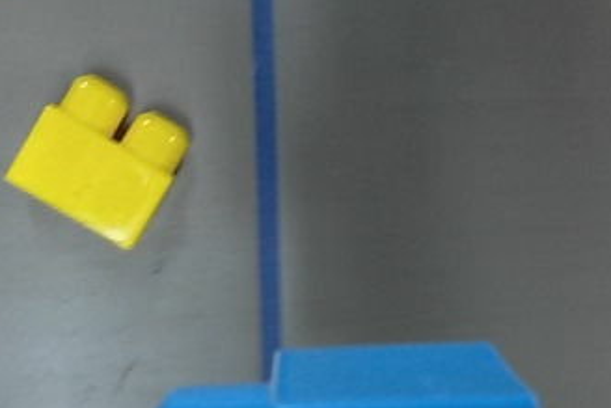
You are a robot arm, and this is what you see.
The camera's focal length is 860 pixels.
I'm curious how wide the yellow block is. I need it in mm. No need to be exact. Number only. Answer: 62
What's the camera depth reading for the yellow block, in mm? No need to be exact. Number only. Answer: 377
